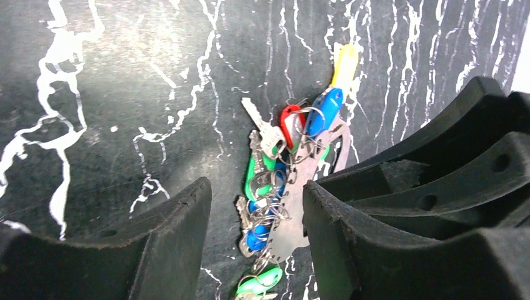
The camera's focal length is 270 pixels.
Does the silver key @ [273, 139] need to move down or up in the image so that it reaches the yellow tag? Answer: up
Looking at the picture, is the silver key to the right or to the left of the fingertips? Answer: right
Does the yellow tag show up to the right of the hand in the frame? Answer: yes
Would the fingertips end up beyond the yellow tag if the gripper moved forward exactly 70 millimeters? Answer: no
